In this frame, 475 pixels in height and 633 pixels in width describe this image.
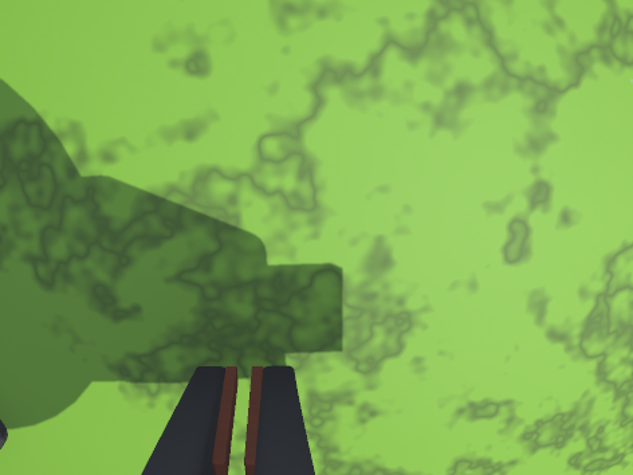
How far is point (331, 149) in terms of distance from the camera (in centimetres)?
9.4

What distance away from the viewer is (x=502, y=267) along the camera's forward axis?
0.104m

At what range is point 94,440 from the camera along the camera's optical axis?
0.114 meters

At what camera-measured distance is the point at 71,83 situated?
0.085 metres

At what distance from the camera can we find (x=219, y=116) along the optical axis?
3.54 inches

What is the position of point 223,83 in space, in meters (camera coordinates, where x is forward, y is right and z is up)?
(0.088, -0.016, 0.027)

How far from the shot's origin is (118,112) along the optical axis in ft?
0.289

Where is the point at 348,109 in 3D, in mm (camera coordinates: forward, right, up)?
(91, 6, 23)

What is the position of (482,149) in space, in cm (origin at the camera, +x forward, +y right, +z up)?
(9.5, 3.1, 1.7)

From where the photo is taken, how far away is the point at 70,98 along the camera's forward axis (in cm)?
8.6

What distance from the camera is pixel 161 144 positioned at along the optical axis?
0.091 metres

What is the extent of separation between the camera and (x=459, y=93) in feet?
0.300
